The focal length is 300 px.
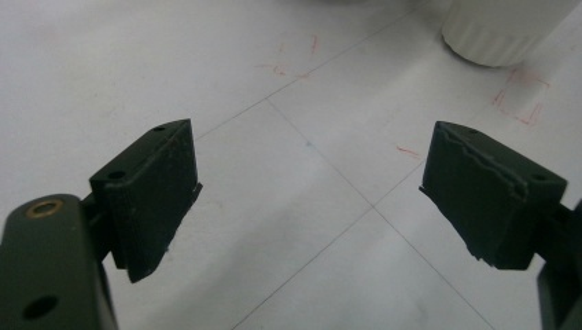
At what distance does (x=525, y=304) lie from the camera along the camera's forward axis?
0.134 m

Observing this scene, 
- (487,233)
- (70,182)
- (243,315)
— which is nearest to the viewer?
(487,233)

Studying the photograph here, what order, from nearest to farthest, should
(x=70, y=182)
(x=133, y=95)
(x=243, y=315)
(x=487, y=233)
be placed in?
(x=487, y=233), (x=243, y=315), (x=70, y=182), (x=133, y=95)

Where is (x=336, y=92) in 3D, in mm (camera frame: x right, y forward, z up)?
(30, 193, 47)

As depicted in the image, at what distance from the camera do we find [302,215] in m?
0.153

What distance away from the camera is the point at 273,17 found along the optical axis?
0.744 feet

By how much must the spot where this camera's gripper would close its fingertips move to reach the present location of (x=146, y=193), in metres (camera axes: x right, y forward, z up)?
(-0.040, -0.035, -0.011)

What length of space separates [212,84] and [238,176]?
0.070m

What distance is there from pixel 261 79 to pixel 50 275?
0.546ft

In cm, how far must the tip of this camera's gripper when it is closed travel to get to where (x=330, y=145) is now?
6.9

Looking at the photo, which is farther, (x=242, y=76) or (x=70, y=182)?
(x=242, y=76)

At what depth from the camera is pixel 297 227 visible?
0.149 m

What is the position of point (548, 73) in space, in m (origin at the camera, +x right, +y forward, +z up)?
(0.178, 0.204, 0.063)

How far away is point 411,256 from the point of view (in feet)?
0.472

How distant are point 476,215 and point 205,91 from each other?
16.4cm

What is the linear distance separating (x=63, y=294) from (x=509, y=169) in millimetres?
91

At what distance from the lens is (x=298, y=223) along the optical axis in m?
0.150

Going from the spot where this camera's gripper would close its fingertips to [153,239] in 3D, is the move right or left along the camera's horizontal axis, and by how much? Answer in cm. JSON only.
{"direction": "left", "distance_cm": 4.0}

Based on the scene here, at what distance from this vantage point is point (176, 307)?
0.130 m

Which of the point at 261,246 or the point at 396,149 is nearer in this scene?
the point at 261,246

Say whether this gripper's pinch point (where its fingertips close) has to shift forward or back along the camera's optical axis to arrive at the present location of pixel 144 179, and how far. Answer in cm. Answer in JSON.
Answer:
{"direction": "back", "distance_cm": 3.6}

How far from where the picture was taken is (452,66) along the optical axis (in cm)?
20.7

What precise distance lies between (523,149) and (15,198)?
11.05 inches

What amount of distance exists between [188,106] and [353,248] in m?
0.127

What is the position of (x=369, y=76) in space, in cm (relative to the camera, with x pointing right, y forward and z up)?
(5.3, 20.1, 6.0)

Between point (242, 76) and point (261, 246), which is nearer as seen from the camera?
point (261, 246)

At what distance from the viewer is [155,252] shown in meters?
0.077
